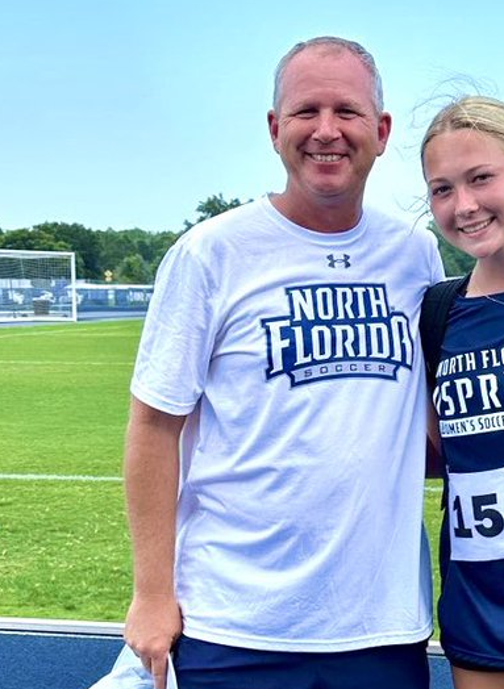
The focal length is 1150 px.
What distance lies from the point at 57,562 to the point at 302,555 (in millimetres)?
4857

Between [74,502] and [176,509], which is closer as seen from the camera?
[176,509]

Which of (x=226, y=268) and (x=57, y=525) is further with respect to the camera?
(x=57, y=525)

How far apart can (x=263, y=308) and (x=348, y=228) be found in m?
0.25

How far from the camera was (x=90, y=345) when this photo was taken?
28.1 meters

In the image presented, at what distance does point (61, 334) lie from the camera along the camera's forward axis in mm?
33323

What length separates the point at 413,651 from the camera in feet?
6.96

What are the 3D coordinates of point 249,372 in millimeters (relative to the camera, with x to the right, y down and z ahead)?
(-4, 51, 2057)

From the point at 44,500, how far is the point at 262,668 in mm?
6804

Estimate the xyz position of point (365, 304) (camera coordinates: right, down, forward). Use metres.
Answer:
(0.20, -0.07, 2.08)

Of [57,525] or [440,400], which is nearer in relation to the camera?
[440,400]

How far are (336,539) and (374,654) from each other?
0.24 metres

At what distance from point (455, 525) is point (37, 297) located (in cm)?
4308

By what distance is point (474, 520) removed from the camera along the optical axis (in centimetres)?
199

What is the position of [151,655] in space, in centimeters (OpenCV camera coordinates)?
(-18, 56, 208)

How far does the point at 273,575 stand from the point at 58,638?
3.31 metres

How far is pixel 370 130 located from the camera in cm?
209

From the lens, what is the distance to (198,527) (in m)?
2.12

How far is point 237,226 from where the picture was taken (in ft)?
6.84

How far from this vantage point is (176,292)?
6.70 feet

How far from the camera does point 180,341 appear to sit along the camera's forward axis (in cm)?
204
